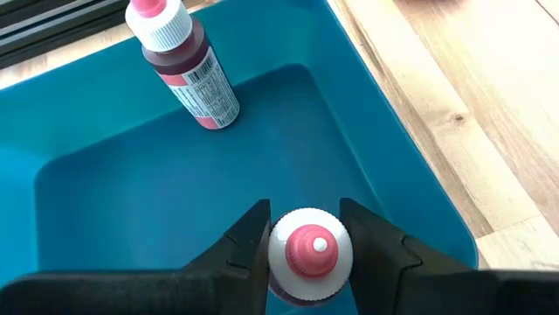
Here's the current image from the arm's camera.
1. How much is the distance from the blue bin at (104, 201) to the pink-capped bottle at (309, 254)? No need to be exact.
About 18 centimeters.
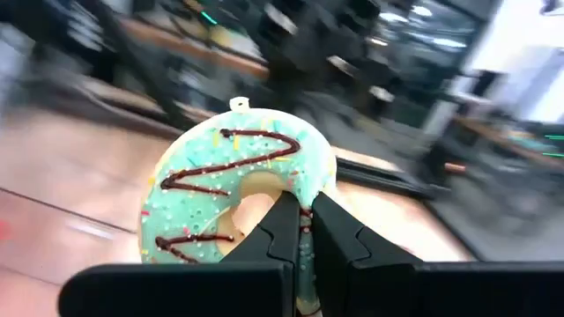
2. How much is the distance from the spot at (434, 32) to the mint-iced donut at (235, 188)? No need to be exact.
About 483 centimeters.
